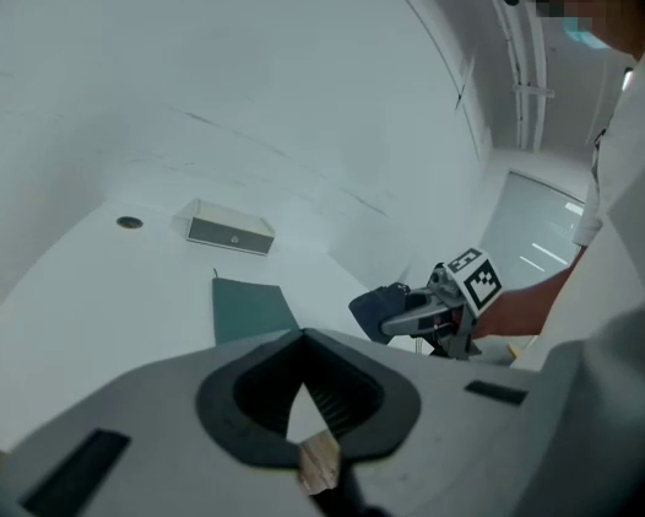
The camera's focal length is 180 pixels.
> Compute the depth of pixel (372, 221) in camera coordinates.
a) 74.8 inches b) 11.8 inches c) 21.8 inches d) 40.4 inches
d
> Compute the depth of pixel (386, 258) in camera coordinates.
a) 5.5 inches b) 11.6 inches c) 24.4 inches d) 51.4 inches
d
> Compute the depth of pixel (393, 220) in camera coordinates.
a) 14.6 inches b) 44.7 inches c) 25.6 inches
b
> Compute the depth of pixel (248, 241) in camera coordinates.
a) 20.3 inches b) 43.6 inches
a
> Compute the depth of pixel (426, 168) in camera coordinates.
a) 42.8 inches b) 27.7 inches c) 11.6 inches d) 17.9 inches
a
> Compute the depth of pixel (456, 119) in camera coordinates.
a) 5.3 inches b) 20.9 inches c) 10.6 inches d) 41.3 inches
d
